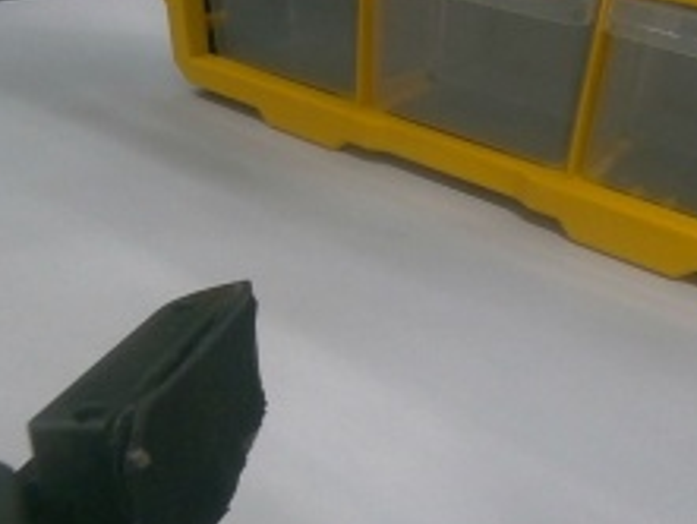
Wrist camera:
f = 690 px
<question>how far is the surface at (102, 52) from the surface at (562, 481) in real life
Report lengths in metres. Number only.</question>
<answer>0.435</answer>
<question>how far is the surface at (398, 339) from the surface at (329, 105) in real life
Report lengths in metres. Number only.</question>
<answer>0.165</answer>
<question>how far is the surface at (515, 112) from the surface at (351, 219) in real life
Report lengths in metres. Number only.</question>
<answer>0.089</answer>
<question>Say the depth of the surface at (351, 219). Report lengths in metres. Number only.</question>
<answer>0.316</answer>
